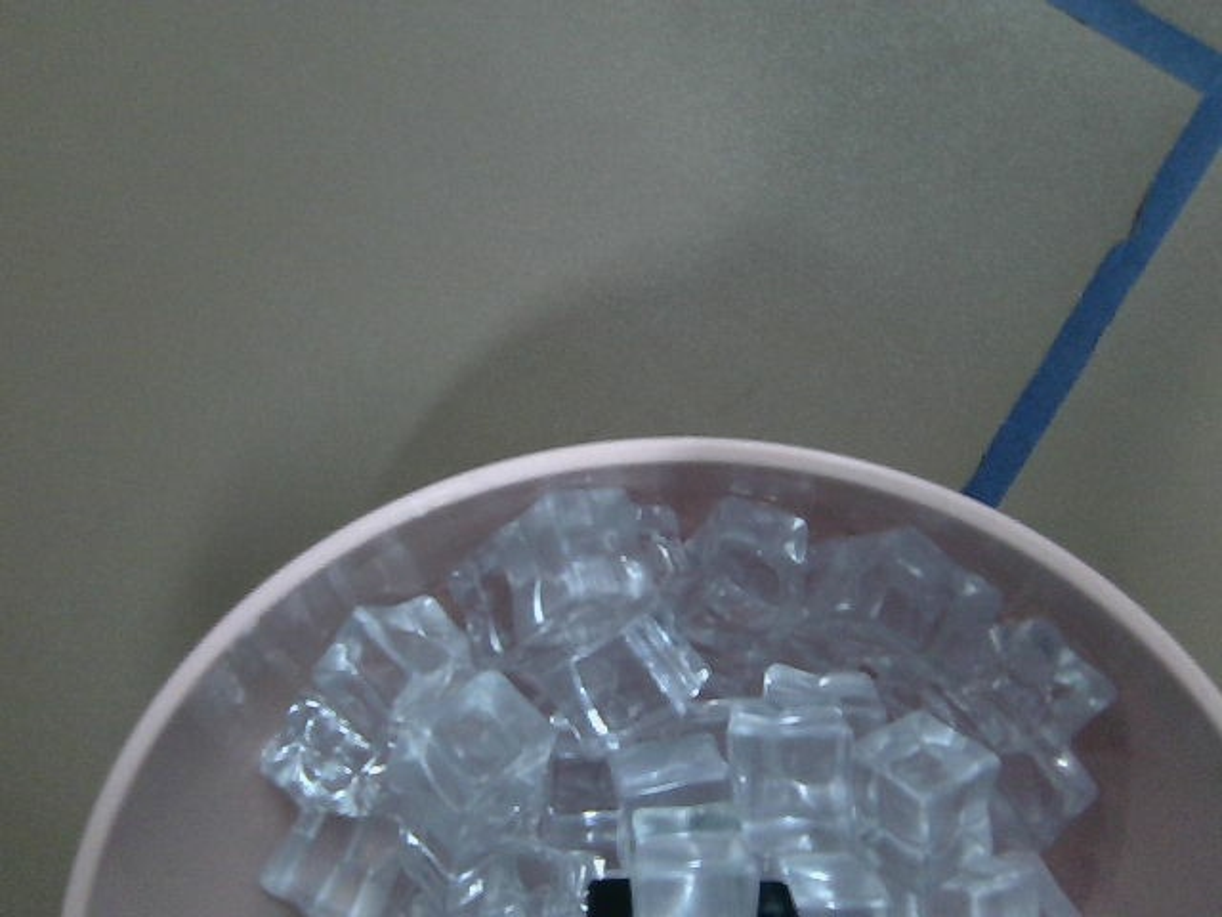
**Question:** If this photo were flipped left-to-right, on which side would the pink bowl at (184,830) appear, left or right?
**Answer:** Right

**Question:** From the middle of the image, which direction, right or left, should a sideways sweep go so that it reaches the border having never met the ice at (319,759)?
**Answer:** Right

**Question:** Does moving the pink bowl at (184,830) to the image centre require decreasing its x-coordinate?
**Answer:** No

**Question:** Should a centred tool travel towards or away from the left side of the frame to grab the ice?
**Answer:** Towards

